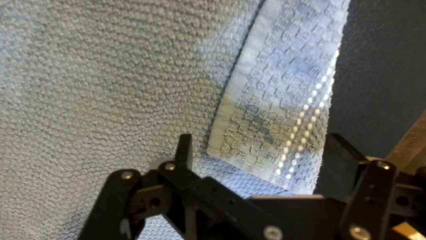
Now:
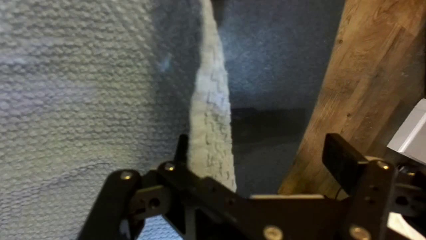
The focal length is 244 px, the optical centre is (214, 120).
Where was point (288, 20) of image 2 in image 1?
out of view
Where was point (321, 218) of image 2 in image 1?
on the gripper
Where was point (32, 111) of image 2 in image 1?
[206, 28]
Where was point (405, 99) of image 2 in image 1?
out of view
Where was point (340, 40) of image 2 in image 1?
hidden
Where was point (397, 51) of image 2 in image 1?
out of view
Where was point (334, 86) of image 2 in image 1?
hidden
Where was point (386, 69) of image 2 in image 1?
out of view
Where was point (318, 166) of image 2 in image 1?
hidden
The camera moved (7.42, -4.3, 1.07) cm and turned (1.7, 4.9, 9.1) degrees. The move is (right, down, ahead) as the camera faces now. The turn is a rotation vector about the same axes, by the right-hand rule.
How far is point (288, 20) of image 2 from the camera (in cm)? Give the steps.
Same point in image 1: out of view, so can't triangulate
Depth by eye ~ 15.9 cm
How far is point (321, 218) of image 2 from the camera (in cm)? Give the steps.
Same point in image 1: it moves with the camera, so can't triangulate
Depth by eye ~ 8.6 cm
